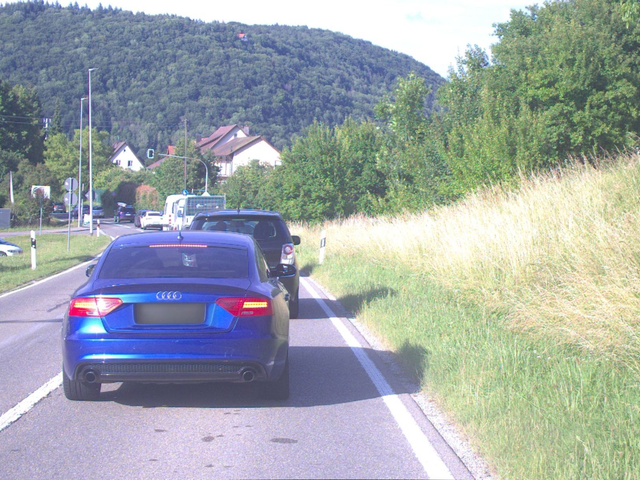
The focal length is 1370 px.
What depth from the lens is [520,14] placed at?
2014 inches

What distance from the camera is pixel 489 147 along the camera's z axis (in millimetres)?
39543

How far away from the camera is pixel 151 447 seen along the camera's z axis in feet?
30.0

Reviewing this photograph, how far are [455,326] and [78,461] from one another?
7.87 m

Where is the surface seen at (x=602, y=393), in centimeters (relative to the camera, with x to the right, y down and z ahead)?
(214, 115, 1035)

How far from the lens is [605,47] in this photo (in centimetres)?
4644

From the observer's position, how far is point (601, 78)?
45.9 metres

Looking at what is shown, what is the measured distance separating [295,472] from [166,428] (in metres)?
1.95

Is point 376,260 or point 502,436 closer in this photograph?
point 502,436

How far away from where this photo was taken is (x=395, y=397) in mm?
11685

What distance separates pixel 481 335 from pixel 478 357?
2.15 metres

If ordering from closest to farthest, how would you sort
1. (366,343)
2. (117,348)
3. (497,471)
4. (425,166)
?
(497,471), (117,348), (366,343), (425,166)

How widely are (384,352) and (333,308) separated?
6.81m

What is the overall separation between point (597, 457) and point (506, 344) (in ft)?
19.5

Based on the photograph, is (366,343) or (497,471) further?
(366,343)

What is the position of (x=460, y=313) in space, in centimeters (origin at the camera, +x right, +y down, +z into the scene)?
(181, 94, 1762)

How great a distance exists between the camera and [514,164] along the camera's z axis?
38.2 m

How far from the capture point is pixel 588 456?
808 centimetres

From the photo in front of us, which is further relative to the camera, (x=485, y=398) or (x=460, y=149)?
(x=460, y=149)

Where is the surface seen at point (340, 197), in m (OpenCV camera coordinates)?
(1.20, -2.42, 78.92)

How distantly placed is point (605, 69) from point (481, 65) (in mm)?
4326

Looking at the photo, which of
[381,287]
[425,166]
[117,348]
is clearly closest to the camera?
[117,348]

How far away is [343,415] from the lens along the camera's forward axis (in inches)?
422
